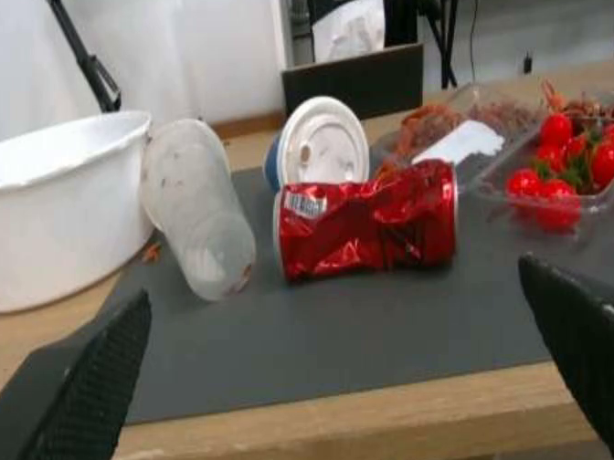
Tell me the distance from the camera to point (249,367).
A. 1.21 m
B. 0.28 m
C. 0.14 m
D. 0.58 m
B

What is the Euclidean distance between point (365,374) and point (223,181)?
A. 0.10 m
B. 0.32 m
C. 0.56 m
D. 0.18 m
D

Determine whether point (154,63) or point (223,181) is closer to the camera.
A. point (223,181)
B. point (154,63)
A

Find the real distance, not the image one, between point (574,432) and the crushed red can @ (367,222).
A. 0.70 m
B. 0.16 m
C. 0.27 m
D. 0.43 m
B

